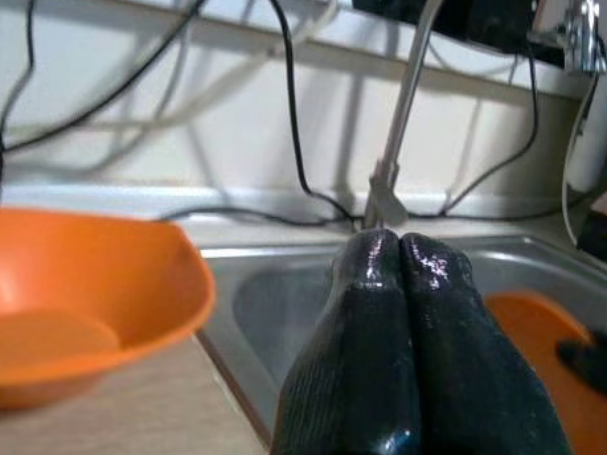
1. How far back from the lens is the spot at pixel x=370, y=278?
The spot at pixel x=370, y=278 sits about 7.5 cm away.
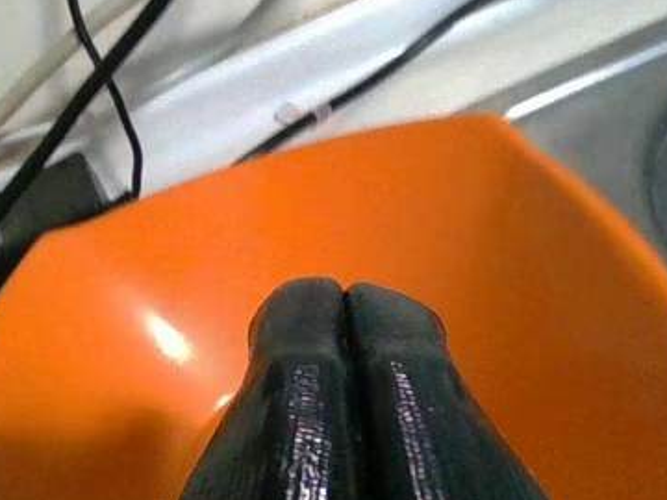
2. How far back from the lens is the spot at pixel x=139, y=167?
The spot at pixel x=139, y=167 sits about 32.7 cm away.
